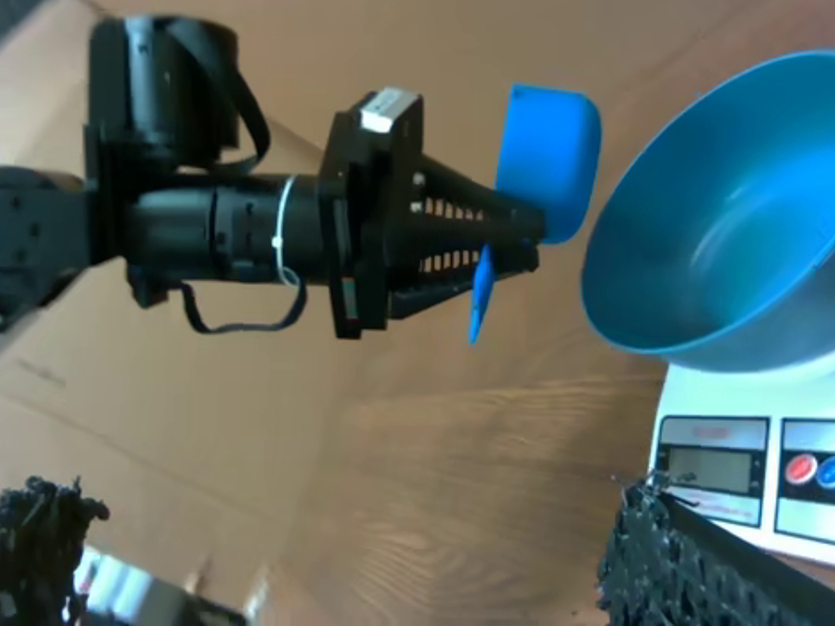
Question: Do you know how far the fingertips are from the big blue bowl at (757,244)?
a) 334 mm b) 682 mm
Answer: a

Question: Question for the scene: gripper goes 90 mm ahead in its facing direction — is the white scale at (800,439) still beyond it?
a) Yes b) No
Answer: a

Question: For the white scale at (800,439), what's the left/right correction for the gripper?
a) left by 211 mm b) right by 211 mm
Answer: b

Question: Please find the distance between the display at (721,467) and the gripper's fingertips.
a) 287 mm b) 604 mm c) 1270 mm
Answer: a

